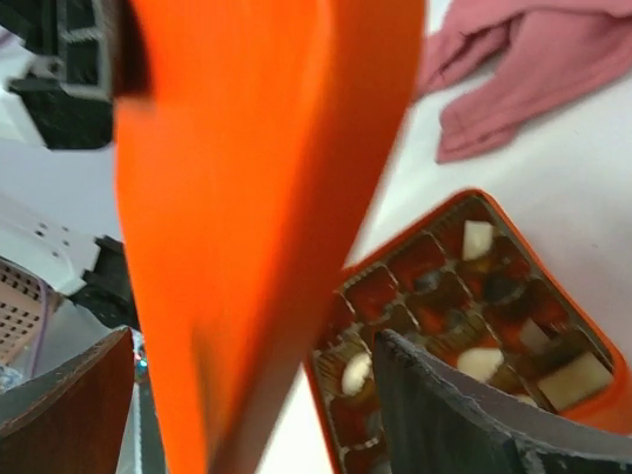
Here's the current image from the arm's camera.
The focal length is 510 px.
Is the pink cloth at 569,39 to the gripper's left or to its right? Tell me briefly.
Looks like right.

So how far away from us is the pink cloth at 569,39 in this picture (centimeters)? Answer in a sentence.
The depth is 39cm.

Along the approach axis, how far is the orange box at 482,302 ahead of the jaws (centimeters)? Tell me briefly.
13cm more.

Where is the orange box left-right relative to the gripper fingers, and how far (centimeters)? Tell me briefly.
16cm to the right, roughly.

